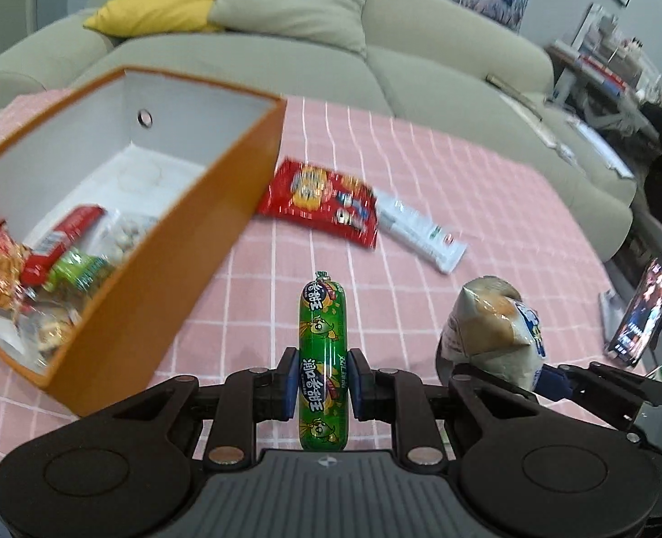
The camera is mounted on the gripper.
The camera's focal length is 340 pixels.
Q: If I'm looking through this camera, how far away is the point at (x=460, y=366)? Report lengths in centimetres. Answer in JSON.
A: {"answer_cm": 15.9}
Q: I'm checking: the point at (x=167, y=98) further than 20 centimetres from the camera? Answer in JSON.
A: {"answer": true}
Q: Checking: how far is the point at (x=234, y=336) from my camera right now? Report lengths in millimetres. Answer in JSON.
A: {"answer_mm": 254}
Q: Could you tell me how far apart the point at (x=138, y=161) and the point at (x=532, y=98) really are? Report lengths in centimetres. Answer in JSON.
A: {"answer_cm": 143.1}
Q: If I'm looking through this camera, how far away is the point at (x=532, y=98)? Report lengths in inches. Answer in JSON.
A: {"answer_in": 43.1}
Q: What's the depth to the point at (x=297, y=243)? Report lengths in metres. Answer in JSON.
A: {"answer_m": 0.326}
